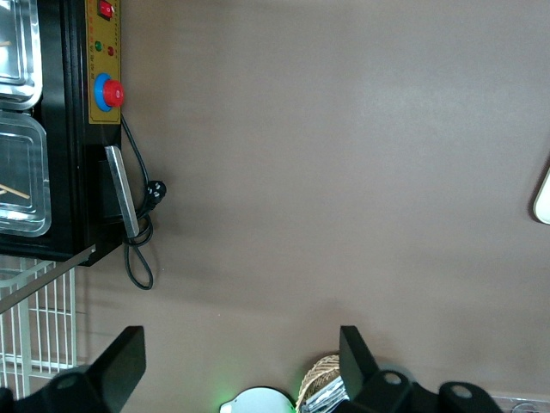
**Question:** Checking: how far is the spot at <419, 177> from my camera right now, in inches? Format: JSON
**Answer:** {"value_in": 22.6}

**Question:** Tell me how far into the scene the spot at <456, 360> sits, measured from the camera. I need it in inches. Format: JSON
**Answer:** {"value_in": 25.9}

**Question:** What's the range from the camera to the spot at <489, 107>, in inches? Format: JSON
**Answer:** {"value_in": 21.3}

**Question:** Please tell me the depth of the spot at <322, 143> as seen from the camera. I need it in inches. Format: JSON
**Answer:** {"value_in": 22.3}

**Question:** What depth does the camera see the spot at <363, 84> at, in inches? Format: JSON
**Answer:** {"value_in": 21.3}

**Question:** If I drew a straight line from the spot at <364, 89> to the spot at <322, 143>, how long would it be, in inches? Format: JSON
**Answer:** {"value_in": 4.3}

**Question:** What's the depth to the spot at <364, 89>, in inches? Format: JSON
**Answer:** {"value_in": 21.4}

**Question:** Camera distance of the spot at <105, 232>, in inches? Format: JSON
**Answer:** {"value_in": 21.7}

